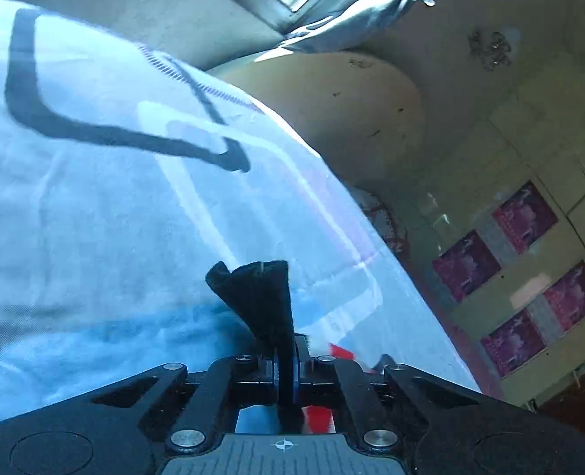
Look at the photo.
<question>How far is the spot at x=539, y=347 from me, looking through this camera? Round it.</question>
<answer>About 7 ft.</answer>
<question>Which one is deeper in the image, the spot at x=236, y=444 or the spot at x=485, y=165?</question>
<answer>The spot at x=485, y=165.</answer>
<question>How far off is the spot at x=351, y=168 from whoever took this picture? Round it.</question>
<answer>About 6 ft.</answer>
<question>Looking from the camera, how much further away is the spot at x=396, y=160 than the spot at x=340, y=446? Round it.</question>
<answer>About 6 ft.</answer>
